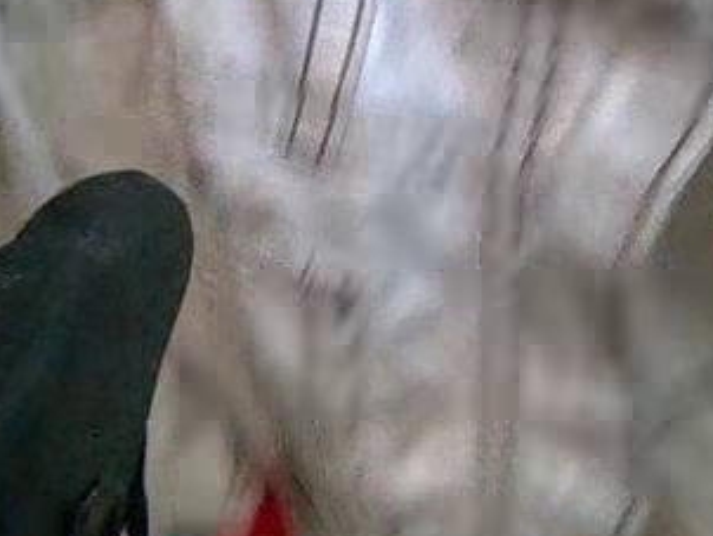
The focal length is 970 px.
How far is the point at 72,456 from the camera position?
73 mm

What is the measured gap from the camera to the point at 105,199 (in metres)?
0.089

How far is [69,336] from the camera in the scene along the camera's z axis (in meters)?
0.072

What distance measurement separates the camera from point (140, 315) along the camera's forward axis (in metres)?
0.086

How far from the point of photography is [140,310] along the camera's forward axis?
86 mm

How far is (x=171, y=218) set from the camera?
95 millimetres
